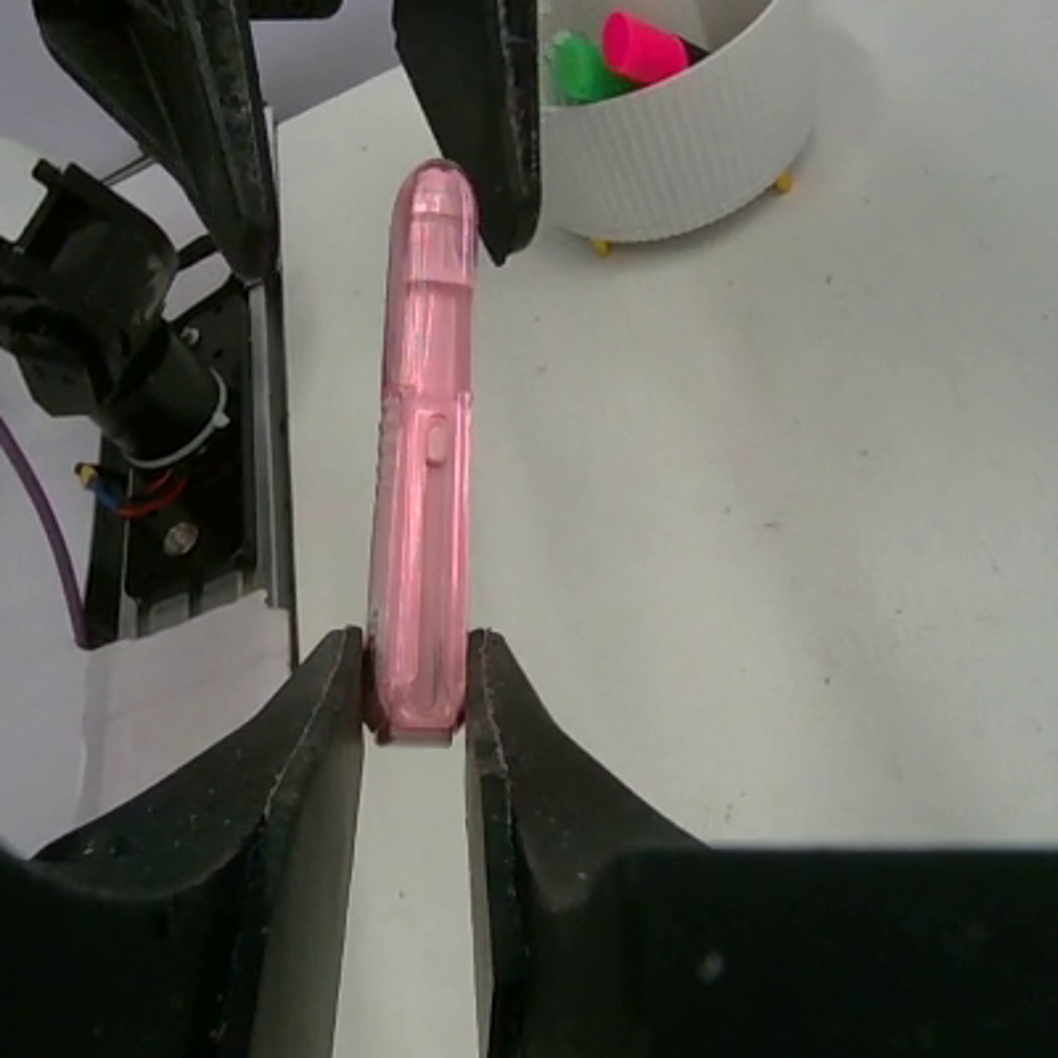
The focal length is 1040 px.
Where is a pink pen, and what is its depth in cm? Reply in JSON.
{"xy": [424, 416], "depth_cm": 14.5}
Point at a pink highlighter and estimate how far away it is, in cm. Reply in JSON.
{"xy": [641, 46], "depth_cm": 39.6}
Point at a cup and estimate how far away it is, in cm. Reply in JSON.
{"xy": [675, 152], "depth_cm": 43.0}
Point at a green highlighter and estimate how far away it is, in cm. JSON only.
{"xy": [575, 67], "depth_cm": 41.2}
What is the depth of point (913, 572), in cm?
35.9
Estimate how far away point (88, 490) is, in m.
0.583
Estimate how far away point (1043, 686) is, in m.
0.321
